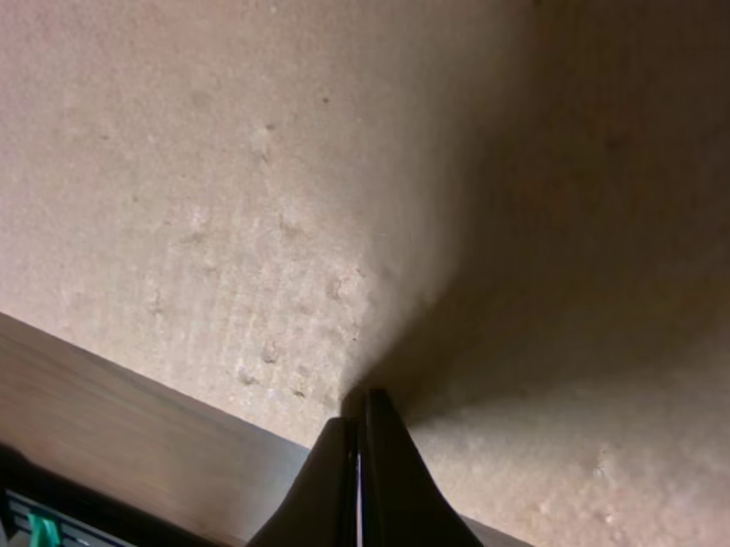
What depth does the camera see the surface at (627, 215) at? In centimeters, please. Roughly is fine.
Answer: 7 centimeters
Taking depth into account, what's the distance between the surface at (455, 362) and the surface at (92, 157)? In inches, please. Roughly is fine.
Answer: 3 inches
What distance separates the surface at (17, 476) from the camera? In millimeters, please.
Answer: 361 millimeters
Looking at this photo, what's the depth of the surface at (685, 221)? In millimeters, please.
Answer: 72 millimeters
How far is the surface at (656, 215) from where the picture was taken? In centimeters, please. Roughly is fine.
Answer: 7 centimeters
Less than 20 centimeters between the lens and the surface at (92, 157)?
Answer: Yes
